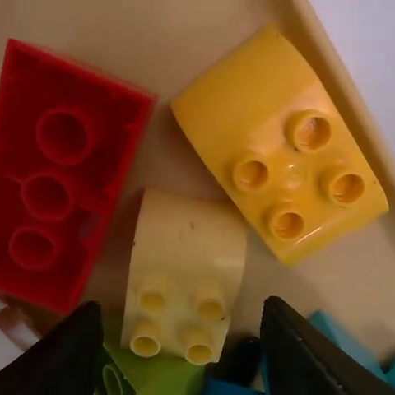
Right or left: which way to slide the gripper toward the deeper yellow block near 281,140? Answer: Right.
The red block near 105,115 is to the right of the end effector, true? Yes or no? Answer: No.
Relative to the gripper, where exactly is the pale yellow block near 186,234: left/right, above/below, ahead/behind, in inches? A rough figure will do. Write numbers in words. Answer: Right by zero inches, up by one inch and forward by zero inches.
vertical gripper-frame offset to the red block near 105,115, in inches? A rough figure will do. Write numbers in words. Answer: Up by two inches.
The gripper tips — how far from the green block near 159,374, in inches? A rough figure will do. Write numbers in words. Answer: One inch.
